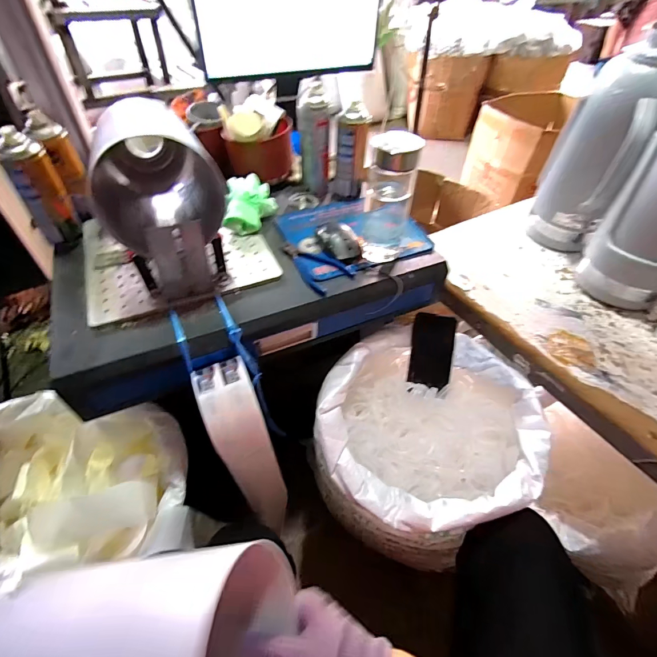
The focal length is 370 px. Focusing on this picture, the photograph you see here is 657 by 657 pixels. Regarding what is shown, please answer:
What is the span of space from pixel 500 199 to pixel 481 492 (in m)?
1.817

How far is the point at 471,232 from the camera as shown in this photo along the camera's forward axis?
0.883 meters

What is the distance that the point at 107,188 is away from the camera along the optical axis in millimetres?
456

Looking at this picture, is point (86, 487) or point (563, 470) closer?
point (86, 487)

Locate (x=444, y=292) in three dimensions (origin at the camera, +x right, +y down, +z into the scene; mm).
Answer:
(237, -73, 748)

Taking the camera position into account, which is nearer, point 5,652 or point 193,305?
point 5,652

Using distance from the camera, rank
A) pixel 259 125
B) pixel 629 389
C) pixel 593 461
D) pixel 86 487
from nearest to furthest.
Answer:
pixel 629 389 → pixel 86 487 → pixel 259 125 → pixel 593 461

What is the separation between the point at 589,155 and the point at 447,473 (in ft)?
2.131

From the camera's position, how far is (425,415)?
667 mm

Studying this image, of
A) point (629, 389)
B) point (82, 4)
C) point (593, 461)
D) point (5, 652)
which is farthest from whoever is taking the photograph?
point (82, 4)

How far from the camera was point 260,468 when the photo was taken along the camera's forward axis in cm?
56.5

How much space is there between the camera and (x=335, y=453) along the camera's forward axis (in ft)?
1.937

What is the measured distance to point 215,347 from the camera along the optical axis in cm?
55.2

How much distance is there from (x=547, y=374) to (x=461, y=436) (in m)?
0.179

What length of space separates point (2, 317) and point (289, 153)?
1.455m

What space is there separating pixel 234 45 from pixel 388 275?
0.626m

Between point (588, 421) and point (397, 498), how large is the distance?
328mm

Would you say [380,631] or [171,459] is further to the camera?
[380,631]

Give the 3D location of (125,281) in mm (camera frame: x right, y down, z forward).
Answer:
(-329, -75, 594)

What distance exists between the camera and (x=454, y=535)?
58.1 centimetres

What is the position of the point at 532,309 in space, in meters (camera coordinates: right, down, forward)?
(0.389, -0.036, 0.697)

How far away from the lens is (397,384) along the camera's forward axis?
2.415 ft

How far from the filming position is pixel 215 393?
0.496m
